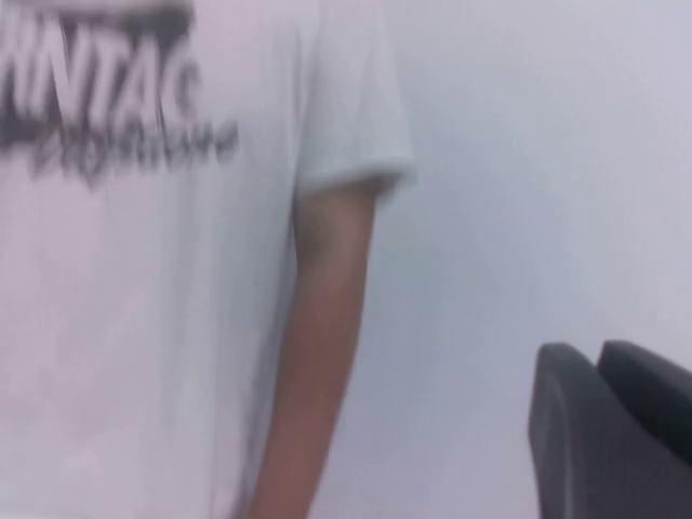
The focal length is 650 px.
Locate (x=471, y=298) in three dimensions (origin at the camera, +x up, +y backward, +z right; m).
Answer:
(-0.023, -0.604, 0.118)

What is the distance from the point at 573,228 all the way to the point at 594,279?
0.161 feet

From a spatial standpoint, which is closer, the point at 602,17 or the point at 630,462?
the point at 630,462

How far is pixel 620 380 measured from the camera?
0.101m

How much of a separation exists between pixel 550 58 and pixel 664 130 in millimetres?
117

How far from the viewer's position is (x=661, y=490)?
0.237 feet

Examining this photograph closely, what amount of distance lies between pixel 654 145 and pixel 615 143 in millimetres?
33

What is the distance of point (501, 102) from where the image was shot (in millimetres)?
591

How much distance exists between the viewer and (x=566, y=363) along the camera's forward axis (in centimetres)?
11.2

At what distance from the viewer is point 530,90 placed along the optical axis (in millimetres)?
588

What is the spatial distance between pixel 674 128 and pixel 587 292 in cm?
16.0

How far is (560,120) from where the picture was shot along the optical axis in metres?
0.587

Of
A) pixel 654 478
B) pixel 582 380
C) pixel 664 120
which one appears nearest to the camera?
pixel 654 478

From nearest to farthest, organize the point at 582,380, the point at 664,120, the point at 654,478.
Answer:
the point at 654,478 → the point at 582,380 → the point at 664,120

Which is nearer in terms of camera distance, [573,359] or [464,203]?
[573,359]

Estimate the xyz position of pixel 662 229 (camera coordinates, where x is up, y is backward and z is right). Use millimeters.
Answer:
(39, -581, 280)

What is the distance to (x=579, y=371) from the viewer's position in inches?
4.17

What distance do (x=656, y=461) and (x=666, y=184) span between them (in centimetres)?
56.6

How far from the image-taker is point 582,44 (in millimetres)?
584

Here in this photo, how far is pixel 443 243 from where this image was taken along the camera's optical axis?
603mm

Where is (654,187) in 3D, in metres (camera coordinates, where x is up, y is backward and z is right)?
(0.076, -0.581, 0.273)

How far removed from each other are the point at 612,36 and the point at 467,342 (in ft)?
0.981
